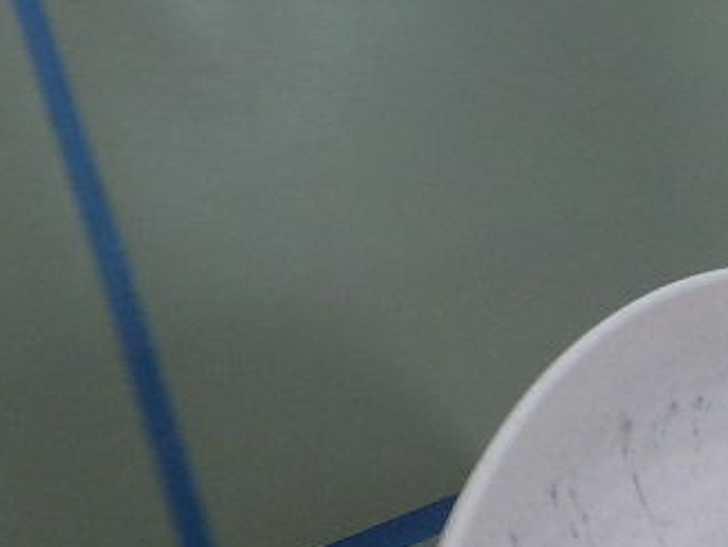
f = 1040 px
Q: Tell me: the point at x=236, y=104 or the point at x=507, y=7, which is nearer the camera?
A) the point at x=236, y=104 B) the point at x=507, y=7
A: A
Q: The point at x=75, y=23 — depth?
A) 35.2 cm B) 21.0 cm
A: A
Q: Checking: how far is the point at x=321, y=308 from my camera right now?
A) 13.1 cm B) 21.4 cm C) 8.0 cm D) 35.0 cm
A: D
